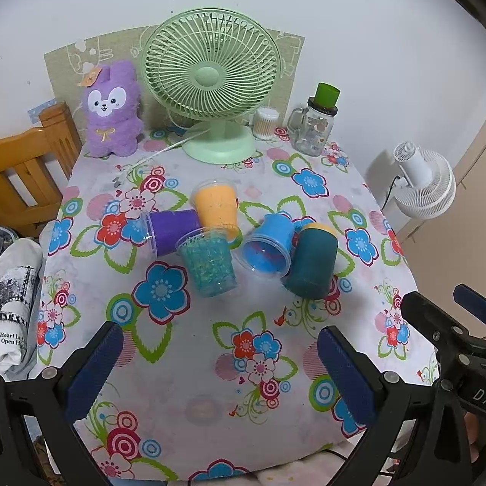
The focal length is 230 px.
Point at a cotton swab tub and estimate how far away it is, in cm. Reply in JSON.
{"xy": [265, 122], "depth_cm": 49.0}
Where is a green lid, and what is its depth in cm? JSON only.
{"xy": [327, 95], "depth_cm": 37.7}
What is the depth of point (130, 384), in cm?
26.6
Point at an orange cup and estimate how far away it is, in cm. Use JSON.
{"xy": [216, 208], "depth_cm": 34.1}
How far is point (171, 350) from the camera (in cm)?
29.4
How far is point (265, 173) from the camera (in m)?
0.47
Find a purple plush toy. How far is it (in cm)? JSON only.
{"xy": [112, 111], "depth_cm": 38.1}
